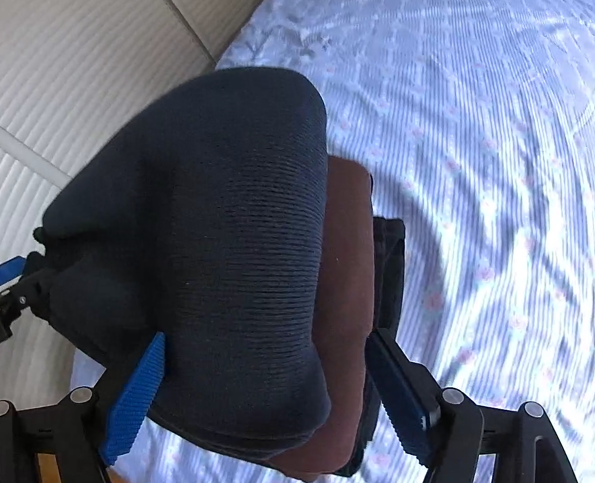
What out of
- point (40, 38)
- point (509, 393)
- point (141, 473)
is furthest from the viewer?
point (40, 38)

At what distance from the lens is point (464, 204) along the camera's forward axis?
0.32 m

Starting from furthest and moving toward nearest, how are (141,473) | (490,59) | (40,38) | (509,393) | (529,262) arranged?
(40,38) → (490,59) → (141,473) → (529,262) → (509,393)

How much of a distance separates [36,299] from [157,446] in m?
0.28

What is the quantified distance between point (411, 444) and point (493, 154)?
0.37 metres

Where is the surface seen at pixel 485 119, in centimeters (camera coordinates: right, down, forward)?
(25.8, -16.1, 34.4)

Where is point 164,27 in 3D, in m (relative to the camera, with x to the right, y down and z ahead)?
(-0.516, -0.876, 0.967)

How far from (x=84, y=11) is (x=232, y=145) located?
114.3cm

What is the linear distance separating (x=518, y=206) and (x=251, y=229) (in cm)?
33.6

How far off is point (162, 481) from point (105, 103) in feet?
3.62

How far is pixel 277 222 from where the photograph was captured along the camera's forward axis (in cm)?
10.6

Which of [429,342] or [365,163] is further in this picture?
[365,163]

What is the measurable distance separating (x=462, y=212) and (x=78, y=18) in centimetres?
119.1

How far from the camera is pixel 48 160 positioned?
2.369 feet

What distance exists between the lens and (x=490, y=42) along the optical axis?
1.277ft

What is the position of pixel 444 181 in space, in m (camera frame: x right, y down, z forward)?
(0.175, -0.070, 0.338)

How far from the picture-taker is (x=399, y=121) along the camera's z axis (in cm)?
38.7

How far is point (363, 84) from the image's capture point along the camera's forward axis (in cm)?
43.4

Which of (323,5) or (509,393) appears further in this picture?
(323,5)

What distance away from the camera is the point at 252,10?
53.76 inches

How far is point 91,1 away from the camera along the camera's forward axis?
2.150 ft

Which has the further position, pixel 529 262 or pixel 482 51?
pixel 482 51

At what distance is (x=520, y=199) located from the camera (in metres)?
0.30
